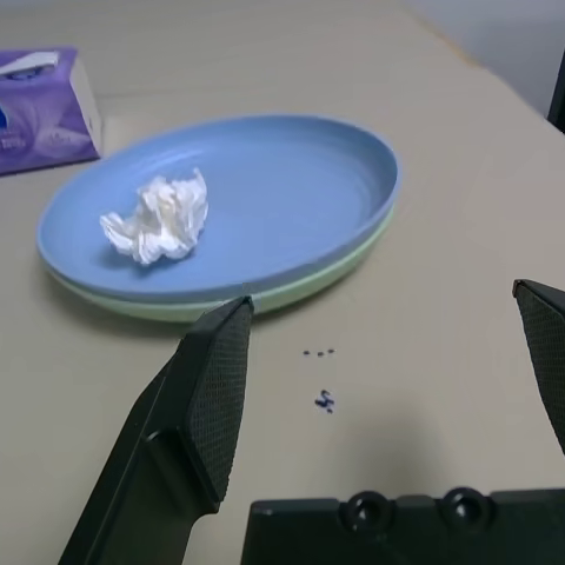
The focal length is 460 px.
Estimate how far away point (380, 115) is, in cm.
45.7
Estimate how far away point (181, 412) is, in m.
0.082
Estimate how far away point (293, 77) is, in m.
0.525
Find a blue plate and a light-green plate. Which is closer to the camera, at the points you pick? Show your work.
Blue plate: at (301, 187), depth ~ 32.8 cm
Light-green plate: at (267, 300), depth ~ 22.0 cm
Compare the depths: 22.0 < 32.8
Closer: light-green plate
